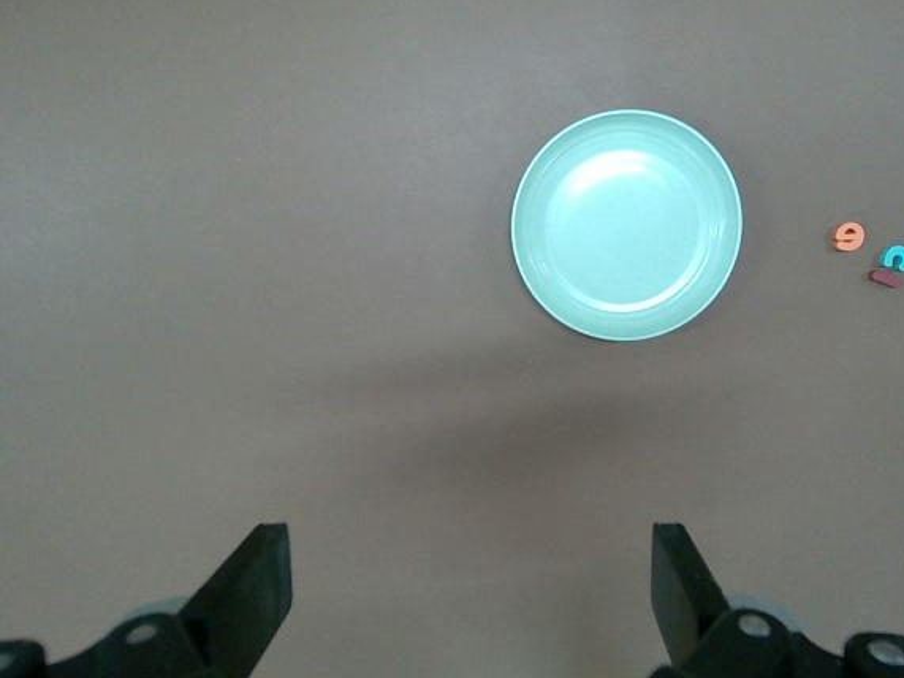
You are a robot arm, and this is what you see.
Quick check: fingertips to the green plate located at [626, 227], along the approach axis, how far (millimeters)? 392 mm
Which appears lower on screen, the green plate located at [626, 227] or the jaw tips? the jaw tips
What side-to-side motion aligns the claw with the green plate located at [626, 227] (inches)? right: 4.4 in
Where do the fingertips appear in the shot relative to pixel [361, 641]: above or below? above
